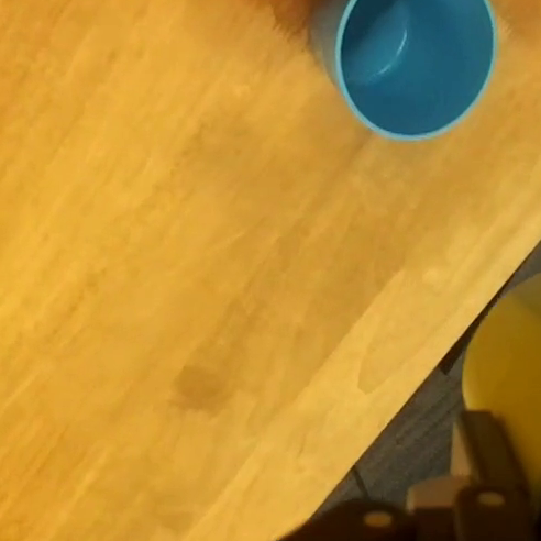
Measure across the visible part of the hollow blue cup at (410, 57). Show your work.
True span ~ 8.1 cm
Endpoints: (322, 57), (495, 57)
Apparent span = 495 - 322 = 173 px
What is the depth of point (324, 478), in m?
0.572
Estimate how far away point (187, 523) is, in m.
0.554
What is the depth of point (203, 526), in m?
0.559
